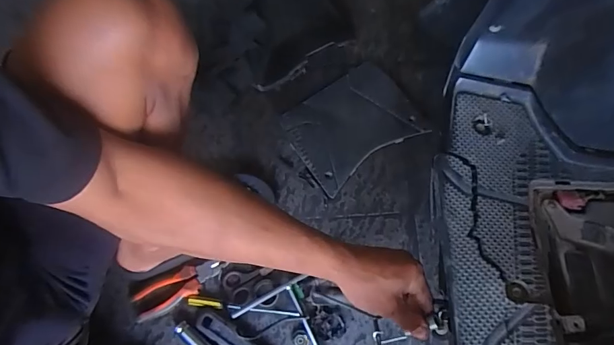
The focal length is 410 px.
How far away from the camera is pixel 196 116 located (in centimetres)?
76.8

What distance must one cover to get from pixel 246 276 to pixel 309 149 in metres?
0.244

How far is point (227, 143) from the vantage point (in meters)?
0.749

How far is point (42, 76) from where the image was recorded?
1.120 ft

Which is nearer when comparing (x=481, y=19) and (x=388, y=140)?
(x=481, y=19)

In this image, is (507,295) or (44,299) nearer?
(507,295)

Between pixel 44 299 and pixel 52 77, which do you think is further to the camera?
pixel 44 299

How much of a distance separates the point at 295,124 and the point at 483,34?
0.380 metres

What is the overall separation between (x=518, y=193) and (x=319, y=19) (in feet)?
1.526

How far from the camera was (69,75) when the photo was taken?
343 mm

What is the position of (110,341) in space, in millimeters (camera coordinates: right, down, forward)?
(-319, 273, 672)

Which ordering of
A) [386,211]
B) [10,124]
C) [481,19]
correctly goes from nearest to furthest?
[10,124]
[481,19]
[386,211]

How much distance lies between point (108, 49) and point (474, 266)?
0.380 metres

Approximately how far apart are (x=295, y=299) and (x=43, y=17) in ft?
1.713

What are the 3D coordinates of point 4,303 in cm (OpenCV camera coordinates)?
(-27.5, 11.9, 37.7)

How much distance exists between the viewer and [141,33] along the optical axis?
1.110 feet

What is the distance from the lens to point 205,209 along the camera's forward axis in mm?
383

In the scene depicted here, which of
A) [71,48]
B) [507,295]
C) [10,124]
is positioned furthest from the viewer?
[507,295]

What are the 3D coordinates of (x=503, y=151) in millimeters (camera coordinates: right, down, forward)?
(214, -22, 451)

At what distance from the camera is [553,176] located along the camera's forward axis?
0.444 metres

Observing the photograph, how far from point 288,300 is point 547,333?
406mm

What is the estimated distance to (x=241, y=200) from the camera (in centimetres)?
40.0

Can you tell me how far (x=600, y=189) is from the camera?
446mm
